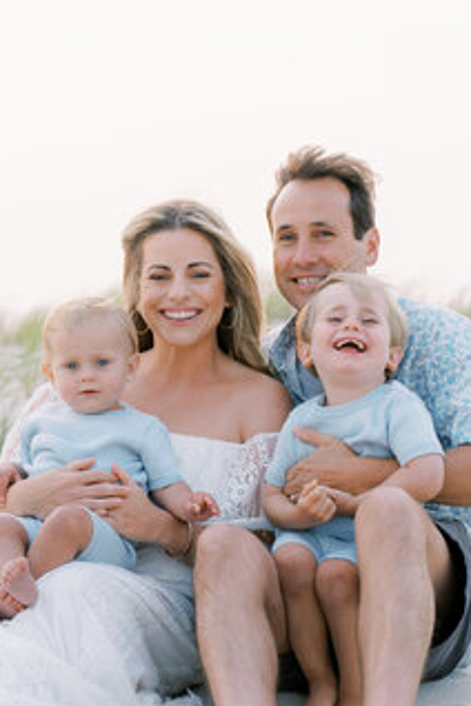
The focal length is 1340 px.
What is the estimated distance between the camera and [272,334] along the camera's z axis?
14.9 ft

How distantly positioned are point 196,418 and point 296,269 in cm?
61

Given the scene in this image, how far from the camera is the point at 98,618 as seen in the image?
328 centimetres

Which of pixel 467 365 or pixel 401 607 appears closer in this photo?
pixel 401 607

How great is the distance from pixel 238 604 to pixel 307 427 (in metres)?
0.65

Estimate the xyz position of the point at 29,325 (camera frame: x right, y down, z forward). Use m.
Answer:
(-1.67, -0.23, 10.86)

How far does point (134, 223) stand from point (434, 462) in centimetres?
128

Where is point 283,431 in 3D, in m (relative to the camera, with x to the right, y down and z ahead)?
(0.13, 0.21, 3.65)

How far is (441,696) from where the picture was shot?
12.0ft

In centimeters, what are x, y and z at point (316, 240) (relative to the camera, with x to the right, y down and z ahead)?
(25, -35, 422)

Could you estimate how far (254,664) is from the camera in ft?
10.2

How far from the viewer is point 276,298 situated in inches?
456

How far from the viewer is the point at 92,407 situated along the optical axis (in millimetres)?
3780

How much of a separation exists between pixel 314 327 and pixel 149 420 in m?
0.55

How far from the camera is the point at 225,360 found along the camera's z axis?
4207 millimetres

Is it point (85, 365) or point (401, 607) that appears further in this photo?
point (85, 365)

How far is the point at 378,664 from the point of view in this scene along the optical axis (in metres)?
3.04

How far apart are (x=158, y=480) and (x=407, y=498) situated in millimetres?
799

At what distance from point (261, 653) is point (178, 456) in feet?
2.86

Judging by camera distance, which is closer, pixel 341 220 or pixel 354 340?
pixel 354 340

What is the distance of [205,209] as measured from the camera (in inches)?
162
